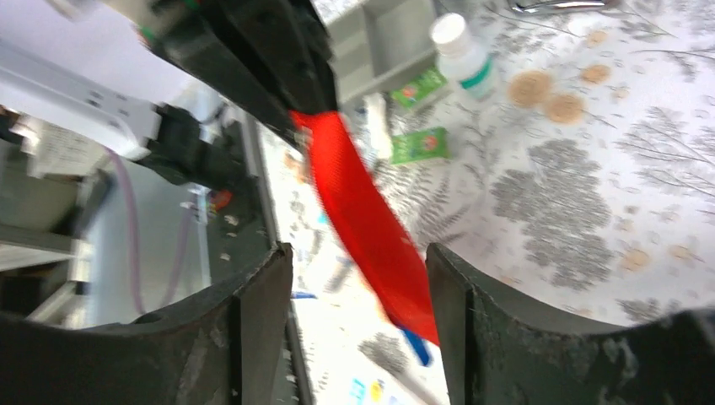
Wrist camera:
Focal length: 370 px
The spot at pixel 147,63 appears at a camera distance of 69.9 centimetres.
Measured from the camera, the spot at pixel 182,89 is 76.4 centimetres away.
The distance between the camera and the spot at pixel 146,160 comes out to 45.2 centimetres.
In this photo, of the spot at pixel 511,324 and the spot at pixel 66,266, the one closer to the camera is the spot at pixel 511,324.
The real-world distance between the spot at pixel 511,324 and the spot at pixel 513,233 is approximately 27.4 centimetres.
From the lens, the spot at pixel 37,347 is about 3.7 centimetres away.
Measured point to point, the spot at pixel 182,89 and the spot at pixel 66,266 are 213.4 centimetres apart.
